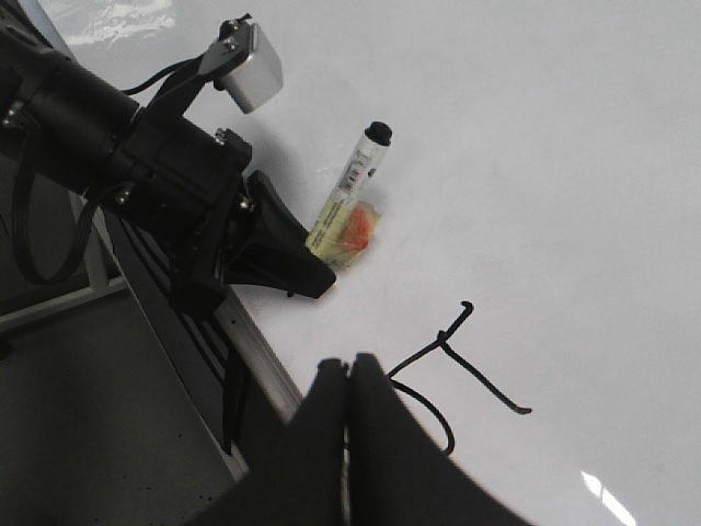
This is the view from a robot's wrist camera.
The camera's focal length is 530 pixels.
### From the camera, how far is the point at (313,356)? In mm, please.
339

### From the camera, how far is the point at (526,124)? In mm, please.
309

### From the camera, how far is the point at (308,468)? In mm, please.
73

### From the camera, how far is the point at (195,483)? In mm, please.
1100

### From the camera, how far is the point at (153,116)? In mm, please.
257

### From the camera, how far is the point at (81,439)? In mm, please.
1215

